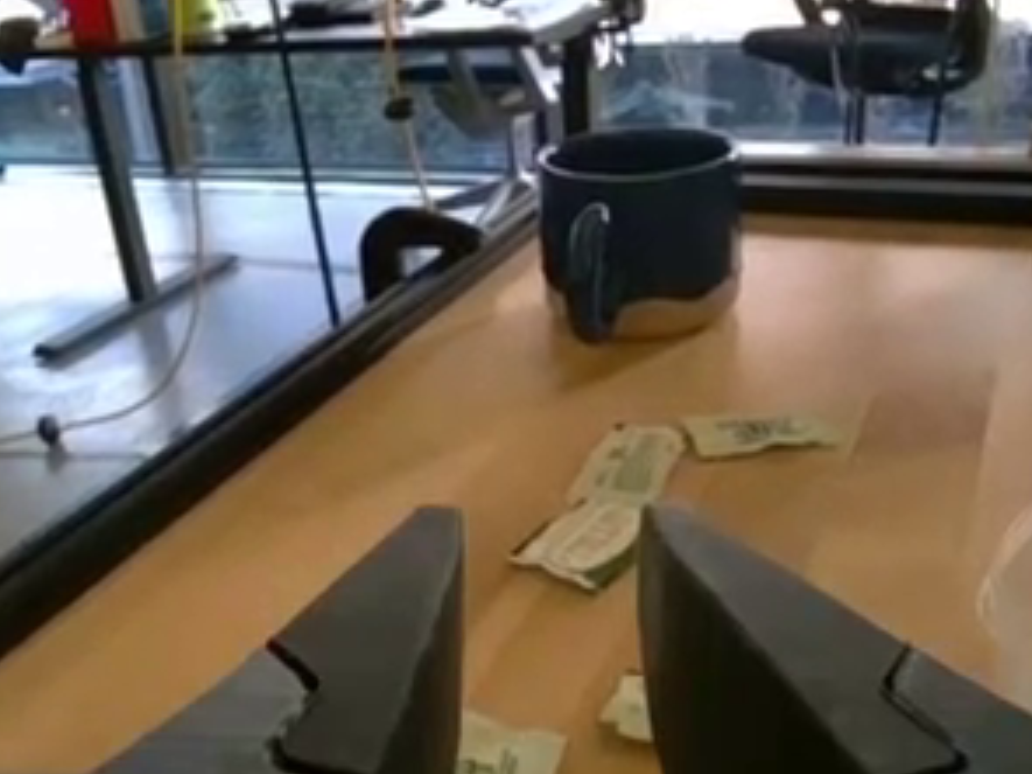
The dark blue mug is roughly 101 mm across.
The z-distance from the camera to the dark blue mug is 550 mm.
